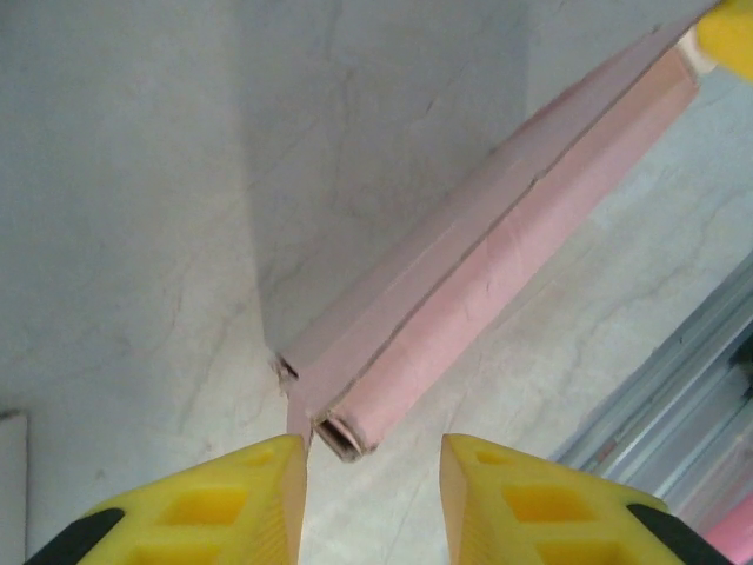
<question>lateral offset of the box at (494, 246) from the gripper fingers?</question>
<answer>Just about 4 centimeters right.</answer>
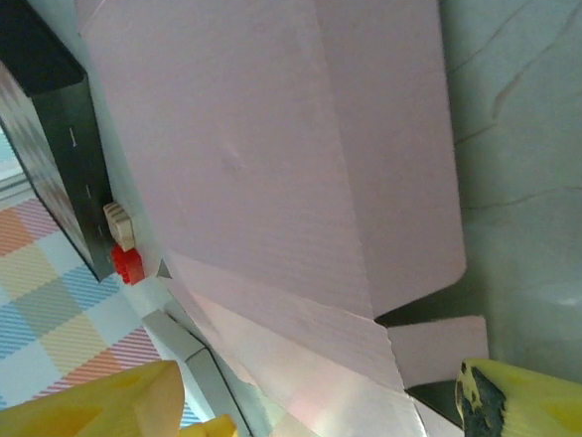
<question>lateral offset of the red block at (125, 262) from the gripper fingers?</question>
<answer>Just about 23 centimeters left.</answer>
